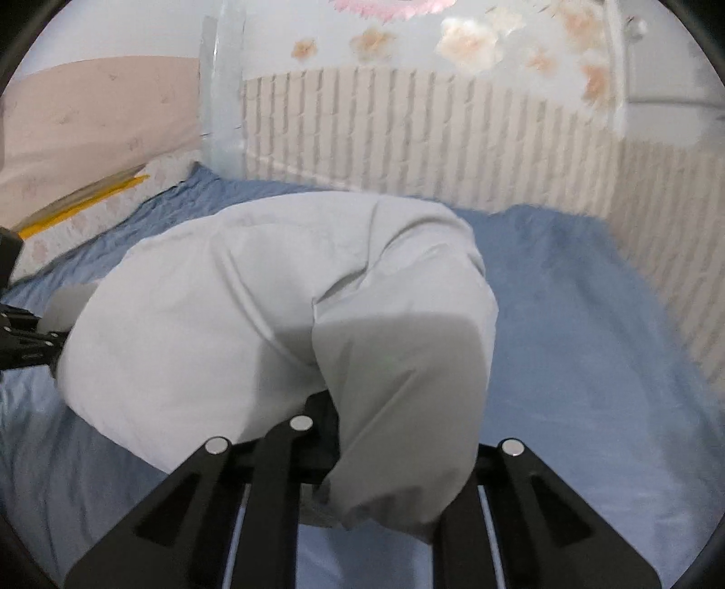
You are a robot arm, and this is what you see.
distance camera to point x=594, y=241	82.6 cm.
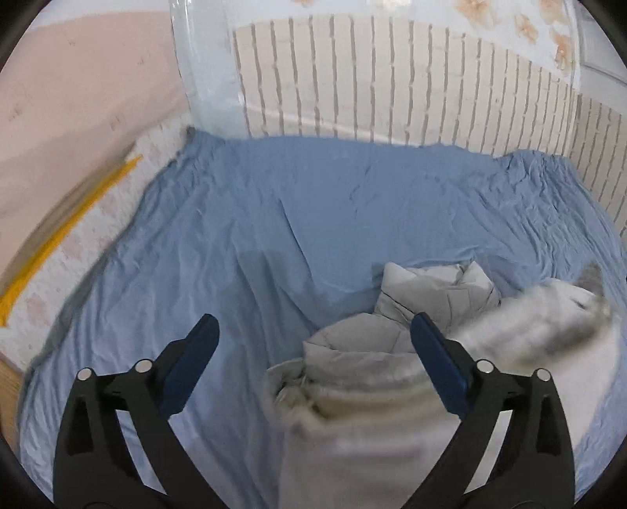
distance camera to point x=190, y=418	29.3 cm.
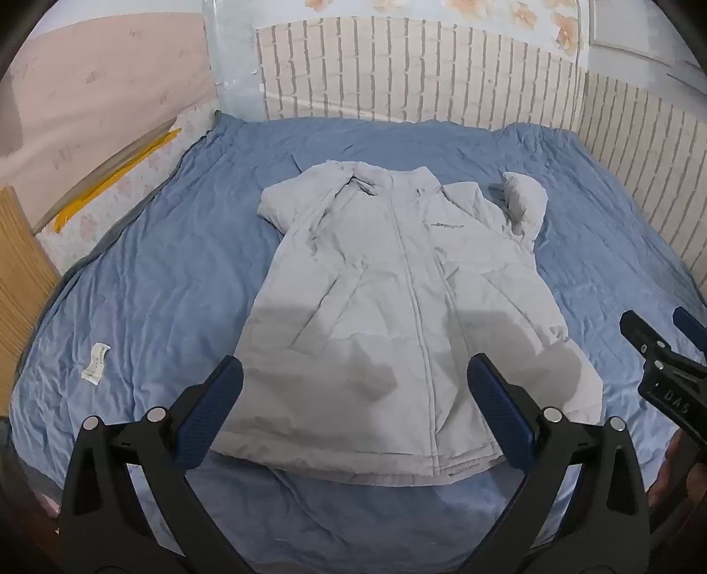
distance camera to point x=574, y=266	57.1 cm.
